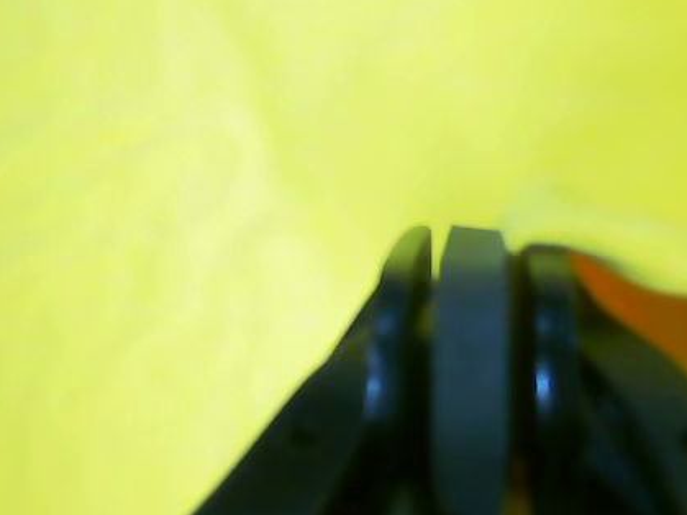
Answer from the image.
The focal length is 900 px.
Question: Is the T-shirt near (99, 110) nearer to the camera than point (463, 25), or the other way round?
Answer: Point (463, 25).

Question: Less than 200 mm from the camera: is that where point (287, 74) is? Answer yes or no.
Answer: No.

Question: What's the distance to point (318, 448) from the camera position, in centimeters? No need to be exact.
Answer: 8 cm.

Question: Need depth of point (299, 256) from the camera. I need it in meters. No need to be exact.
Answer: 0.24 m.

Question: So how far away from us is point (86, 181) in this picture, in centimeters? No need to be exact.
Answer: 29 cm.

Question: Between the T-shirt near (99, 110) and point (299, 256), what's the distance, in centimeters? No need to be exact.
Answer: 9 cm.

